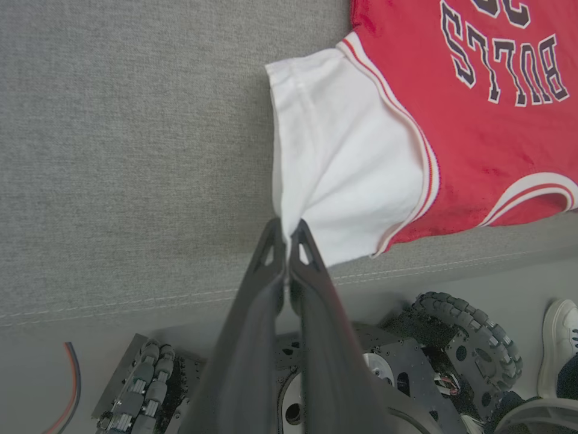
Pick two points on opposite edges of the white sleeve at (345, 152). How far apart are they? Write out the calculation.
True size ≈ 12.4 cm
Edges: (341, 52), (351, 259)
Apparent size = √((351 - 341)² + (259 - 52)²) = 207 px
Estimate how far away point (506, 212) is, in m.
0.23
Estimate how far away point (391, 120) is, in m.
0.17
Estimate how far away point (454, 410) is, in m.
0.43
